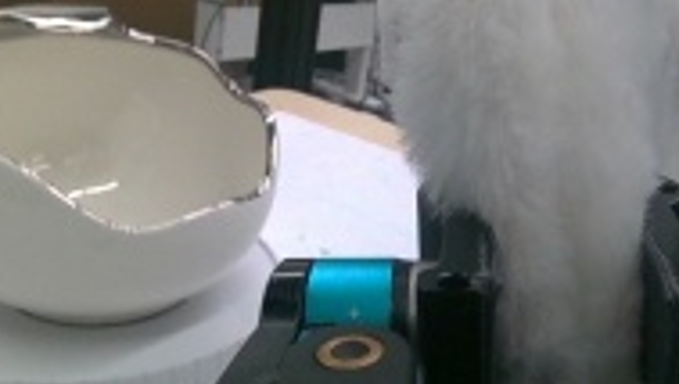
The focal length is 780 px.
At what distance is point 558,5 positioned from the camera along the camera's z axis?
9.4 cm

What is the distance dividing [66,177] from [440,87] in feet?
0.970

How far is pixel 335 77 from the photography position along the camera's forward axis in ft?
9.078

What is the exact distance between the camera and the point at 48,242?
27.5 cm

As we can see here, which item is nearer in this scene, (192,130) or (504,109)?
(504,109)

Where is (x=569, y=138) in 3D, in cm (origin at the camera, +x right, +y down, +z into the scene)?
(2.8, -0.7, 9.2)

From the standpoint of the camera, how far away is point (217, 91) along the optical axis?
362mm

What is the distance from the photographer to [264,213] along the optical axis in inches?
12.68

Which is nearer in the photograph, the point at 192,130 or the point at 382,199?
the point at 192,130

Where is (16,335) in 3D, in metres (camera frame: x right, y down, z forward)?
(-0.117, 0.053, 0.309)

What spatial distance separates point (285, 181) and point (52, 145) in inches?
7.16

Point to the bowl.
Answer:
[88, 184]

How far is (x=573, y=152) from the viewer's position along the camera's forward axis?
92 mm

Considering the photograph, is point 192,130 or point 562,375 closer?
point 562,375

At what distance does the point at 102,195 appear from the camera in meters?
0.368

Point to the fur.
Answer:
(551, 69)

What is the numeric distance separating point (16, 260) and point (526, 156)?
0.757 feet

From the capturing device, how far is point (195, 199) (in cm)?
36.0
